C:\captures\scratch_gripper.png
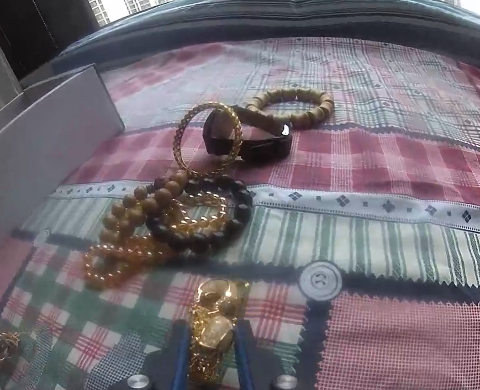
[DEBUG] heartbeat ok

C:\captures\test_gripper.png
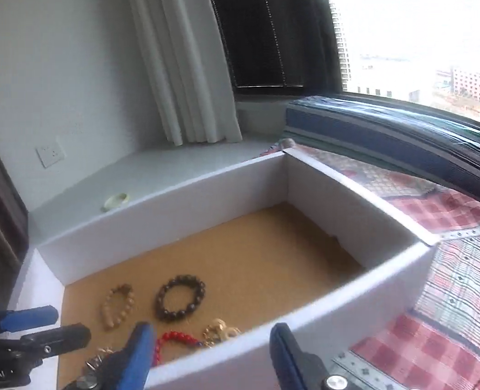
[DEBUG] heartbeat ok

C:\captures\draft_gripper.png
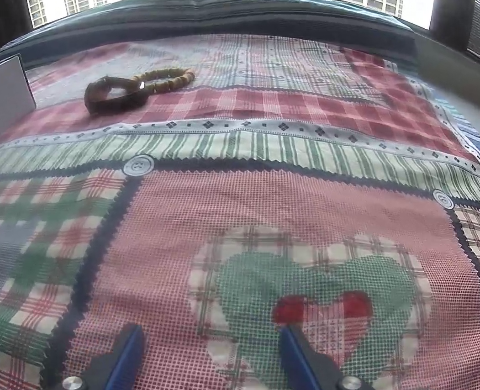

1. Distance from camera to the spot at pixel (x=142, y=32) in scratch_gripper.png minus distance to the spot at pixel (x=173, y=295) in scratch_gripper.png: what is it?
39.9 cm
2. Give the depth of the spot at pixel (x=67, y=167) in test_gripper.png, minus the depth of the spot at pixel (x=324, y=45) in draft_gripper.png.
38.6 cm
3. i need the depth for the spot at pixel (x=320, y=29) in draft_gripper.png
54.2 cm
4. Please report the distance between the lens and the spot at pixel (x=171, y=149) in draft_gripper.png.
21.6 cm
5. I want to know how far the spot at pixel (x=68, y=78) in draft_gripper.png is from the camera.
44.1 cm
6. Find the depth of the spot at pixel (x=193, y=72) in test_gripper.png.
81.6 cm
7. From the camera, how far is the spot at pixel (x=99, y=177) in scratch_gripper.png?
26.3 cm
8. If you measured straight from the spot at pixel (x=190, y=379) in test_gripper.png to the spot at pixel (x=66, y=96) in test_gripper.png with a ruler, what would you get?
102.5 cm
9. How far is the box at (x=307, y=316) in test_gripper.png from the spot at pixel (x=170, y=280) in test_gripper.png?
23.8 cm
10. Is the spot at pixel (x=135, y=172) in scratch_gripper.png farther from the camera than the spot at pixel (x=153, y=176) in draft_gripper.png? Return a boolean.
true
